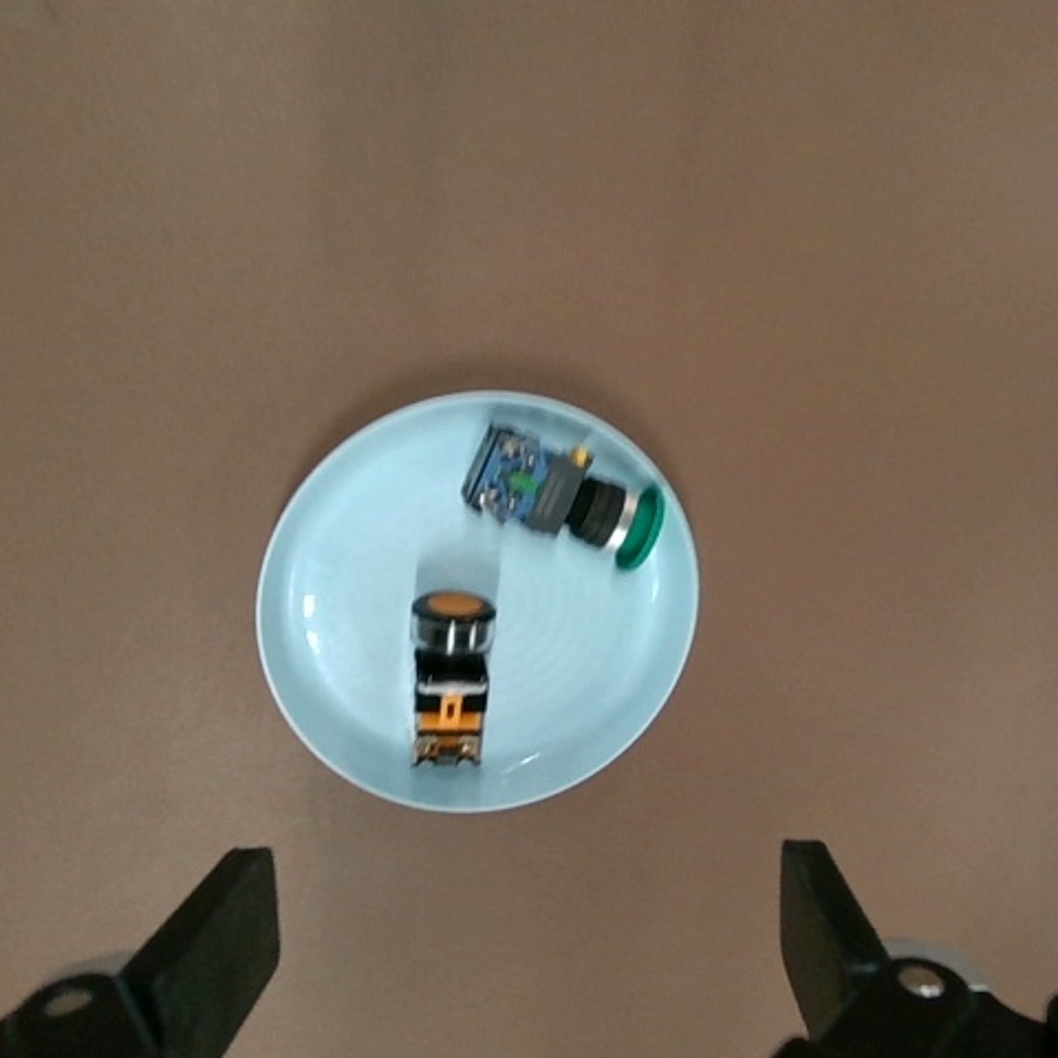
What would you say the width of the light blue plate is? Use cm. Answer in JSON. Answer: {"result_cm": 18}
What distance separates the light blue plate from the camera? Use cm. Answer in JSON. Answer: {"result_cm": 35}
